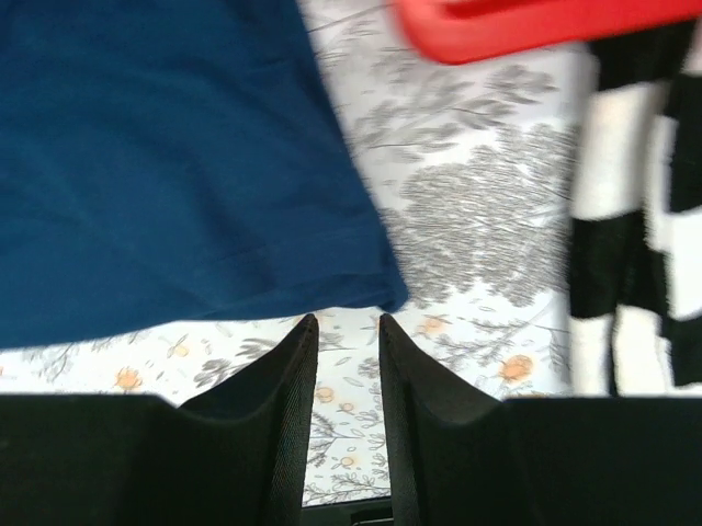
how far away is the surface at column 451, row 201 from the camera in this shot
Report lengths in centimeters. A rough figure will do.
23 centimeters
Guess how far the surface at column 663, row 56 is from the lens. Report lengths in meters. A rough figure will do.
0.17 meters
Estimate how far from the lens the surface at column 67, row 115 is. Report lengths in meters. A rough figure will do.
0.21 meters
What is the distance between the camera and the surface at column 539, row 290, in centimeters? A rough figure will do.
26 centimeters
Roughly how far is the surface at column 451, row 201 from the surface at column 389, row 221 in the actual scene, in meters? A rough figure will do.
0.03 meters
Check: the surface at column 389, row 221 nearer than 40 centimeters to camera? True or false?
True
